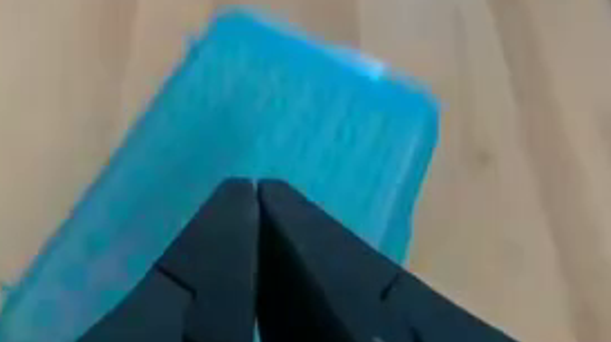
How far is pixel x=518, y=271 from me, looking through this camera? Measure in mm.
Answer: about 380 mm
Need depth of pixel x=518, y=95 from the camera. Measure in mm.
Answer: about 454 mm
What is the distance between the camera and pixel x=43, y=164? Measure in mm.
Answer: about 361 mm
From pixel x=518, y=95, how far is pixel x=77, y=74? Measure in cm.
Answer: about 26.0 cm
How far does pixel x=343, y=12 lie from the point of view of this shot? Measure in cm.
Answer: about 46.5 cm
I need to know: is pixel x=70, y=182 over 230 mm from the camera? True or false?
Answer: true
